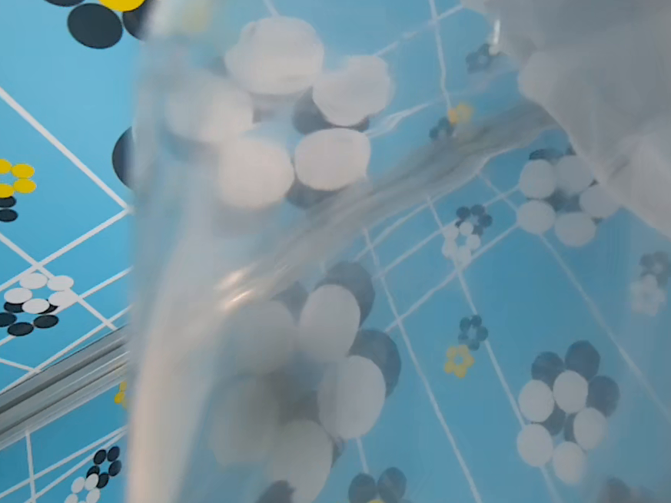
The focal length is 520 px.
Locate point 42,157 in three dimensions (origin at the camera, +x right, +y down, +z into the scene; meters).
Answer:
(-0.233, -0.074, 0.474)

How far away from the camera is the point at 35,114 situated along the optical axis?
0.447m

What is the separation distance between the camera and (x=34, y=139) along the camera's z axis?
46.0 centimetres

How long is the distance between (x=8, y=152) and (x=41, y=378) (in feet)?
0.946

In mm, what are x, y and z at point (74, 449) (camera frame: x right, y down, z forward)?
(-269, 196, 630)

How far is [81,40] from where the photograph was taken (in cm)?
41.6

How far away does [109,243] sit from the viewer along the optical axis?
0.562 m

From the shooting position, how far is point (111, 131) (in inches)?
18.67

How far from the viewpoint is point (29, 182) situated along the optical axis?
1.600 ft

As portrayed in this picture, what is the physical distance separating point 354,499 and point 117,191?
0.389 m

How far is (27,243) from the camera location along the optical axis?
53.1 cm

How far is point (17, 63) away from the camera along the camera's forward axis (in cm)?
41.5

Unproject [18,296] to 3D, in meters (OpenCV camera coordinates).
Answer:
(-0.298, 0.038, 0.573)

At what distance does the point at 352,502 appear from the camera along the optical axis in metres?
0.229

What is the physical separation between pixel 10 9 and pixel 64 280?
0.864 ft
